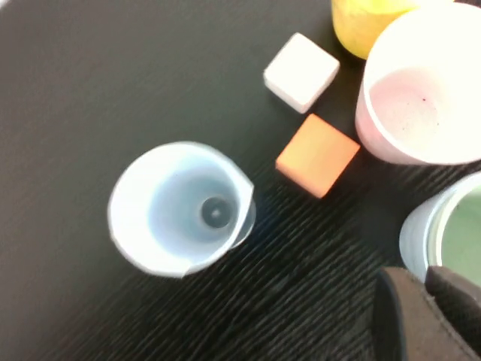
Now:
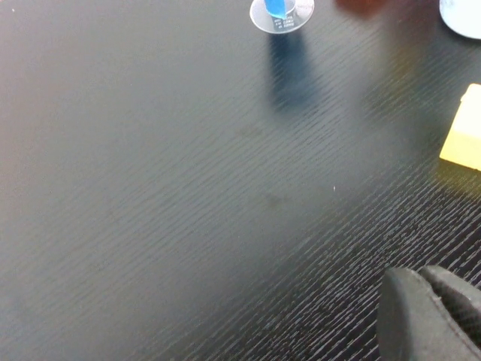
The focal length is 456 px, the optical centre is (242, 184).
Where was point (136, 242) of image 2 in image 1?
out of view
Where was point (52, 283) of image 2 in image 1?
out of view
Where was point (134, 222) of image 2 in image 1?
out of view
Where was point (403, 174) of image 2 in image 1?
out of view
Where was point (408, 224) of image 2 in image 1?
out of view
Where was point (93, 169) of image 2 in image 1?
out of view
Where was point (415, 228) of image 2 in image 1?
out of view
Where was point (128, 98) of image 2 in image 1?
[45, 311]
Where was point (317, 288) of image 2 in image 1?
out of view
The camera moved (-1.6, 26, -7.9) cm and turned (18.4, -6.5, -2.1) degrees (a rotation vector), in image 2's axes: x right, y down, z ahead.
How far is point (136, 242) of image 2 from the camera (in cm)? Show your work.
Match in image 1: out of view, so can't triangulate
Estimated depth ≈ 31.2 cm
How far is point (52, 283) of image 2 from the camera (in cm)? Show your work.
Match in image 1: out of view, so can't triangulate
Estimated depth ≈ 30.8 cm
